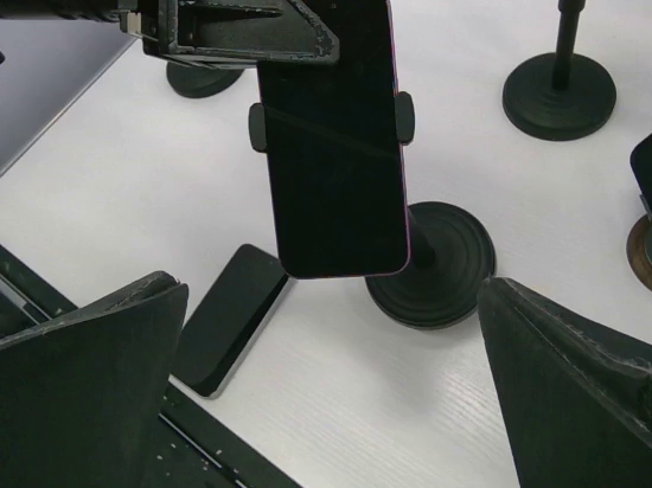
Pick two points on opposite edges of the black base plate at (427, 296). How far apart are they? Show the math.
Real size: about 11.9 cm
Edge pixels: (402, 322), (469, 215)
Apparent size = sqrt((469 - 402)^2 + (322 - 215)^2) = 126 px
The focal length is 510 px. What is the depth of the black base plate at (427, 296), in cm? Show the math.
Depth = focal length * real size / apparent size = 510 * 11.9 / 126 = 48.2 cm
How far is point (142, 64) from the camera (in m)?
0.718
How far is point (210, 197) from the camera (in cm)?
57.9
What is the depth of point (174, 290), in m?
0.140
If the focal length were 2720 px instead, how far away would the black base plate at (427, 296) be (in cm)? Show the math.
Depth = focal length * real size / apparent size = 2720 * 11.9 / 126 = 256.9 cm
